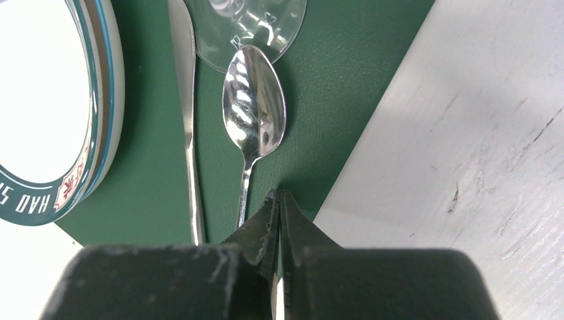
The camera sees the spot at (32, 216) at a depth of 19.3cm.
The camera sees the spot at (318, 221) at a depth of 14.9cm.
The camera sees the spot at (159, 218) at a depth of 19.2cm.
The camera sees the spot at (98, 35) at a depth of 14.2cm.
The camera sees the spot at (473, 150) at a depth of 11.6cm.
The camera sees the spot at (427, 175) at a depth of 12.5cm.
